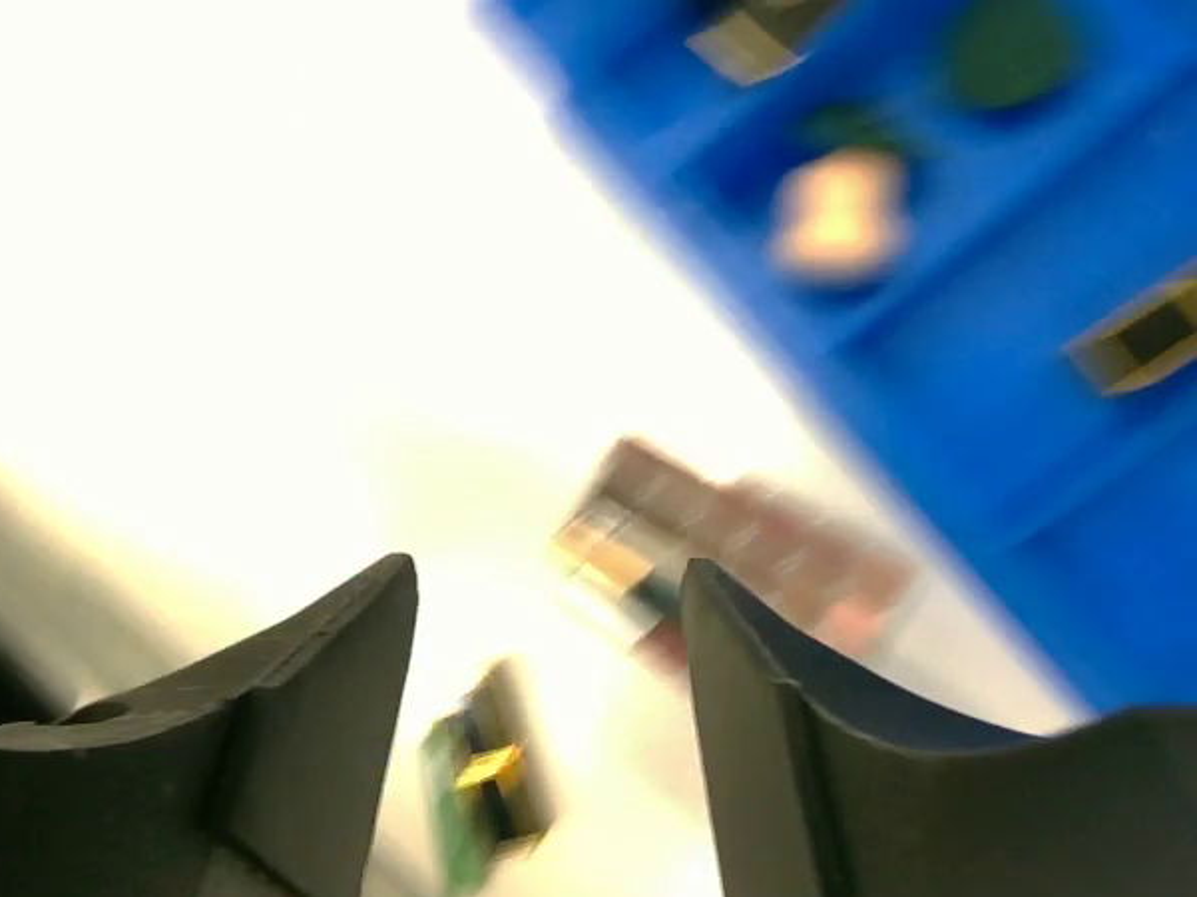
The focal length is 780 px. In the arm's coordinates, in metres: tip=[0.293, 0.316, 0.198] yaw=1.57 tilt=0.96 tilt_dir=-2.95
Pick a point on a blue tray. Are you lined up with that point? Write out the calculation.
Blue tray: pixel (1058, 214)
Where the gripper would land, going straight down: (679, 545)
Offset right in the image ≈ 0.142 m
Offset up in the image ≈ 0.124 m
Image right, in the arm's axes = (cos(yaw), sin(yaw)) = (cos(1.57), sin(1.57)) = (0.001, 1.000)
Image up, in the arm's axes = (-sin(yaw), cos(yaw)) = (-1.000, 0.001)
Move = offset right × image right + offset up × image up = 0.142 × (0.001, 1.000) + 0.124 × (-1.000, 0.001) = (-0.124, 0.142) m
New position = tip + move = (0.293, 0.316) + (-0.124, 0.142) = (0.169, 0.458) m
Length of the move = √((-0.124)² + 0.142²) = 0.189 m
Lined up (within 0.02 m)? 0.189 ≥ 0.02, so no
